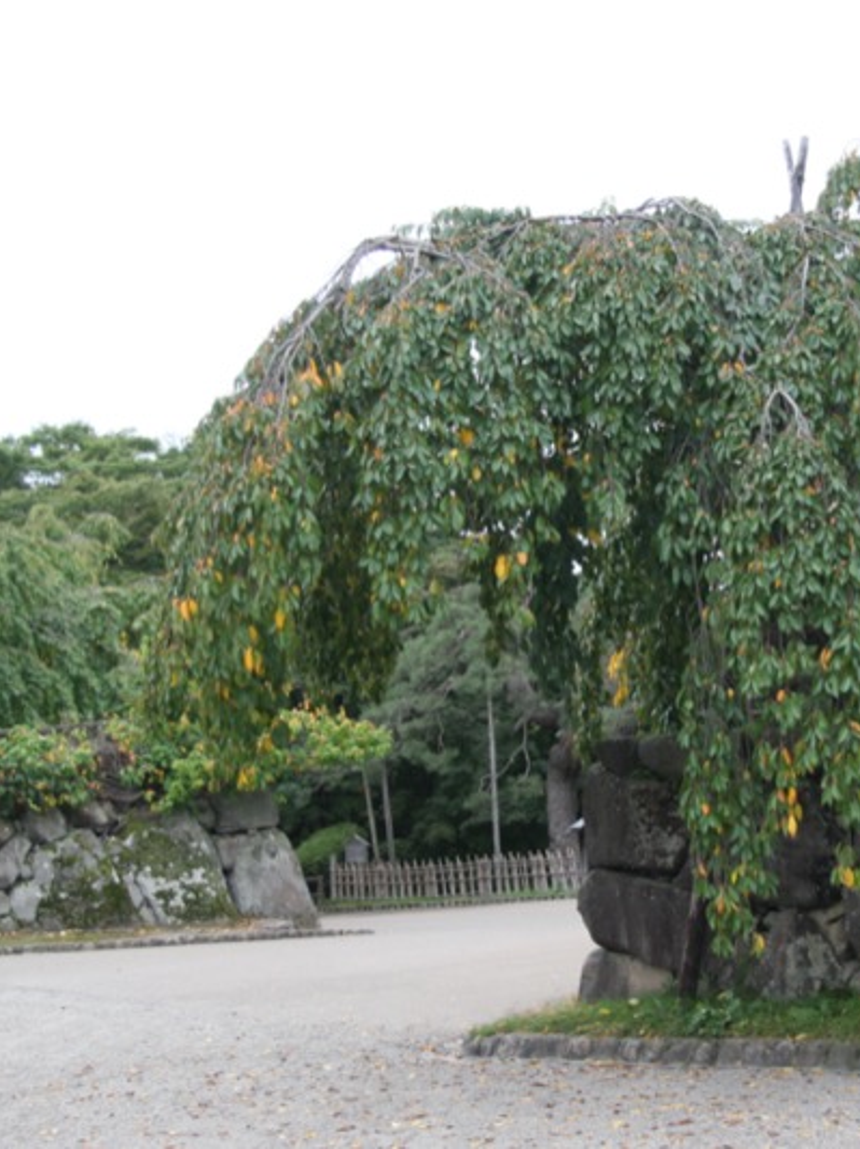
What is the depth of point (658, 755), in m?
9.766
